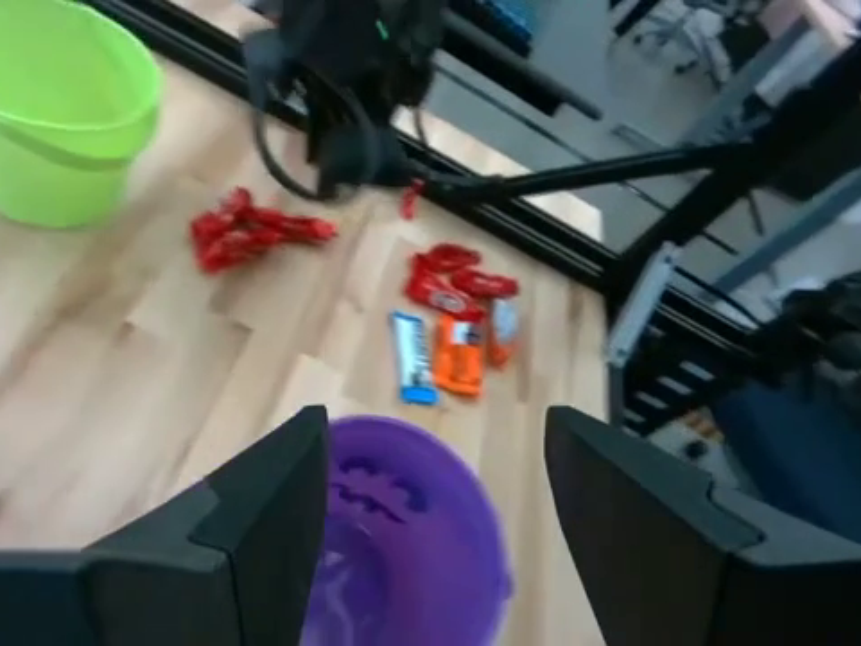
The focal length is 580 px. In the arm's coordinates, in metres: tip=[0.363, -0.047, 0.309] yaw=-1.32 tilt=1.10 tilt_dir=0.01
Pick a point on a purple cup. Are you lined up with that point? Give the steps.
Purple cup: pixel (411, 575)
Spot straight below the gripper: below the image
Gap right in the image ≈ 0.138 m
Gap up in the image ≈ 0.068 m
Image right, in the arm's axes = (cos(yaw), sin(yaw)) = (cos(-1.32), sin(-1.32)) = (0.248, -0.969)
Image up, in the arm's axes = (-sin(yaw), cos(yaw)) = (0.969, 0.248)
Move = gap right × image right + gap up × image up = 0.138 × (0.248, -0.969) + 0.068 × (0.969, 0.248) = (0.100, -0.117) m
Target = tip + move = (0.363, -0.047) + (0.100, -0.117) = (0.463, -0.164) m
Distance to move = √(0.100² + (-0.117)²) = 0.154 m
Lined up (within 0.02 m)? 0.154 ≥ 0.02, so no
